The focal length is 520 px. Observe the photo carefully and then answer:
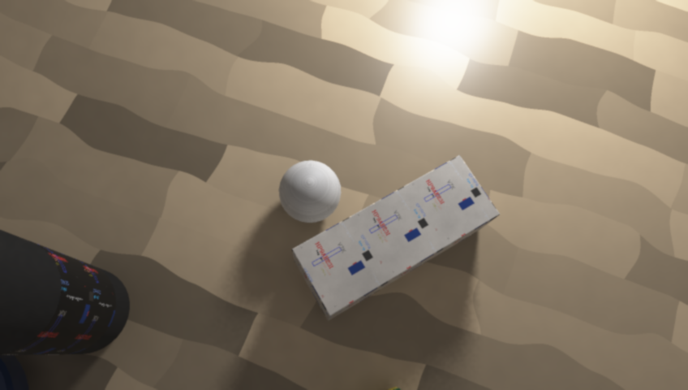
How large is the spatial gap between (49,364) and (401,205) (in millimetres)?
390

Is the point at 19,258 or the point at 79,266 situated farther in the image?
the point at 79,266

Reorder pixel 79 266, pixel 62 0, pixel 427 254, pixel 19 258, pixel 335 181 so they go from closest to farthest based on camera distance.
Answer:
pixel 19 258, pixel 79 266, pixel 427 254, pixel 335 181, pixel 62 0

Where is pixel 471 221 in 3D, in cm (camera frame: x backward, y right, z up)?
(-52.0, 12.8, -2.6)

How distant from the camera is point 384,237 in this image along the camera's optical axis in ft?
1.675

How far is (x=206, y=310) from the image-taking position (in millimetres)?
552

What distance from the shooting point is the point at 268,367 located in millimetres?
539

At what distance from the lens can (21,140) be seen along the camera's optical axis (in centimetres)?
59.5

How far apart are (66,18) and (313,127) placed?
1.106 ft

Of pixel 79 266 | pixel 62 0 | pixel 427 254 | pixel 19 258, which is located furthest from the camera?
pixel 62 0

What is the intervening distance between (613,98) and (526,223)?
207mm

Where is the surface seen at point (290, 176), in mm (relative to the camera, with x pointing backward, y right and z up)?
(-538, -56, 19)

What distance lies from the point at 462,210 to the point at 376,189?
11.5 cm

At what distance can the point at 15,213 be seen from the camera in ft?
1.873

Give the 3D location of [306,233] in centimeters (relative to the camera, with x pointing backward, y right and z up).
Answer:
(-58.1, -4.2, -4.3)

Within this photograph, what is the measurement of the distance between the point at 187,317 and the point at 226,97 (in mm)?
257

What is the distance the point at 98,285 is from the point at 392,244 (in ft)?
0.905

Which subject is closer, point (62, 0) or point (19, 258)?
point (19, 258)

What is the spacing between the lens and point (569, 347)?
56.1 cm

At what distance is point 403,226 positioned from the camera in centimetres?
51.5

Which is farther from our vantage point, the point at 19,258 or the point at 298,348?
the point at 298,348

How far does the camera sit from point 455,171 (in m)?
0.534

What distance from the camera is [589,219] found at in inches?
23.77
